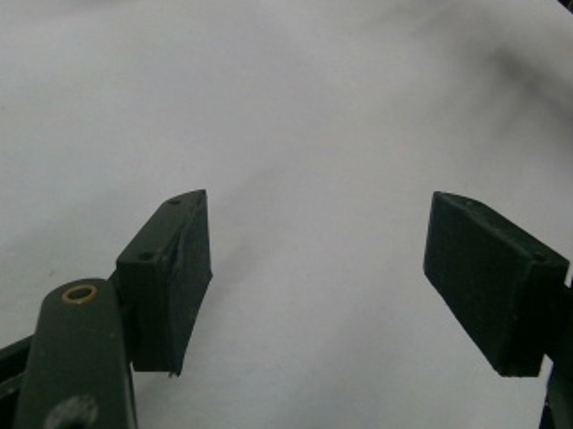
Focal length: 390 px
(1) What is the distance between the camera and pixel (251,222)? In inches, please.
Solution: around 6.4 in
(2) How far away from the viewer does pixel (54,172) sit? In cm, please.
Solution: around 13.7 cm
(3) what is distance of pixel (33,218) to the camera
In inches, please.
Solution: around 5.0 in
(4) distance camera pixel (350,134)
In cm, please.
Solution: around 21.1 cm
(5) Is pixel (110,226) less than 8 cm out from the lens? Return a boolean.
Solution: false
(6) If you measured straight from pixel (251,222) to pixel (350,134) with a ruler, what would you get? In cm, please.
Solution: around 8.3 cm
